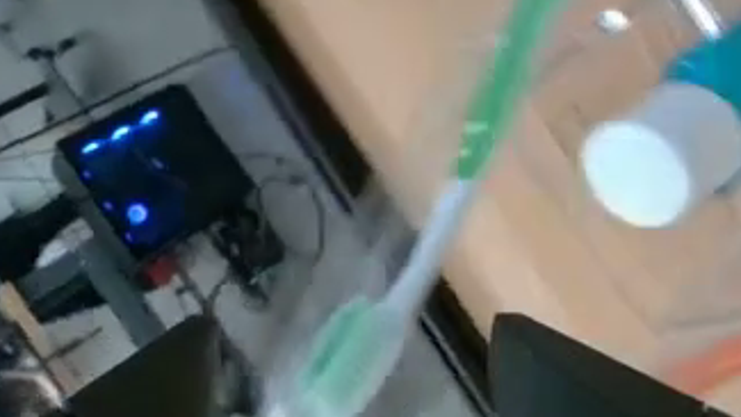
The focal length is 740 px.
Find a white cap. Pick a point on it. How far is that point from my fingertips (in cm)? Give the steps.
Where the fingertips would meet: pixel (350, 339), depth ~ 11.0 cm
White cap: pixel (664, 156), depth ~ 12.7 cm
Ahead = object depth - fingertip depth = 12.7 - 11.0 = 1.7 cm
Right of the fingertips ~ 5.6 cm
Down from the fingertips ~ -2.8 cm
Total distance = sqrt(ahead**2 + right**2 + down**2) = sqrt(1.7**2 + 5.6**2 + (-2.8)**2) = 6.5 cm
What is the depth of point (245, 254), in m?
2.659
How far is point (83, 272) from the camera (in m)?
2.564
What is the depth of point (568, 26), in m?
0.242
